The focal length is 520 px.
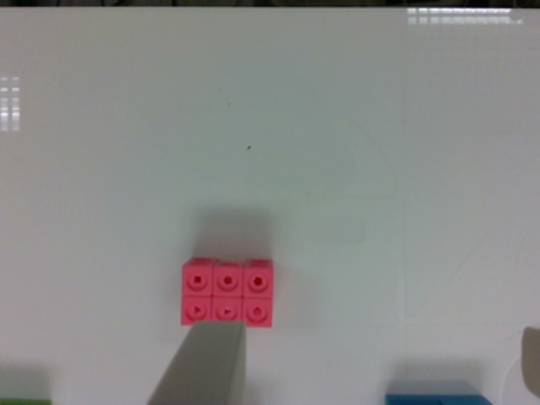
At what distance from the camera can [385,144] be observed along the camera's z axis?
0.371 m

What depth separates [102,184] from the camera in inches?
14.59

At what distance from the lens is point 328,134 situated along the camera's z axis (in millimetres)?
370

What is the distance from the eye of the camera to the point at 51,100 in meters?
0.369

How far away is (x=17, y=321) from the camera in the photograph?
14.65 inches

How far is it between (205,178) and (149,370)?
144 mm

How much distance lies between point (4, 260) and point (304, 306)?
216 millimetres

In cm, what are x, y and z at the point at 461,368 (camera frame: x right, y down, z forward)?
(13.7, 12.0, 37.5)

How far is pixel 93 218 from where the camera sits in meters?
0.371

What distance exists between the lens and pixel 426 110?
0.370 meters

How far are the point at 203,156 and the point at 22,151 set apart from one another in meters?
0.127

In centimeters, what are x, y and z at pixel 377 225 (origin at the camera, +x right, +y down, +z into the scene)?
(7.6, 1.7, 37.2)

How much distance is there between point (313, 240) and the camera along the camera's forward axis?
0.372 meters

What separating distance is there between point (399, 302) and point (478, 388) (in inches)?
3.31

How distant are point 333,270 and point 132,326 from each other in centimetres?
15.0

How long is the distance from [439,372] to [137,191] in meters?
0.252

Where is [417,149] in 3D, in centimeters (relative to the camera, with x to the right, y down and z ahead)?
(10.5, -3.7, 37.1)

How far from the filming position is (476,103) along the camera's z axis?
0.370m
